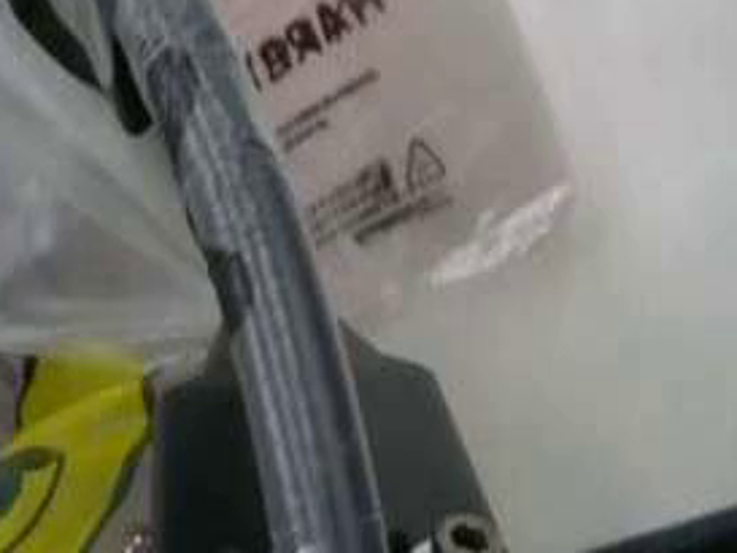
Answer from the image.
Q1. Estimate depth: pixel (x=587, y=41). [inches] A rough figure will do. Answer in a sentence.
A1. The estimated depth of pixel (x=587, y=41) from the camera is 15 in.

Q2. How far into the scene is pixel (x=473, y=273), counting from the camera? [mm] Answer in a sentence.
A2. Relative to the camera, pixel (x=473, y=273) sits at a depth of 433 mm.

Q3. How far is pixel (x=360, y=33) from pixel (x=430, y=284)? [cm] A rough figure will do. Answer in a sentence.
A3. Pixel (x=360, y=33) and pixel (x=430, y=284) sit about 10 cm from each other.

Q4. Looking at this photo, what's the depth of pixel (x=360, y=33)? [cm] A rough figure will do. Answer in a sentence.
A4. Pixel (x=360, y=33) appears at a camera distance of 40 cm.

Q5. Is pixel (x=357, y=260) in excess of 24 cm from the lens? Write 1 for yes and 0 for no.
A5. 1

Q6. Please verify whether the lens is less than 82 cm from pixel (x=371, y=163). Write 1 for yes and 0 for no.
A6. 1

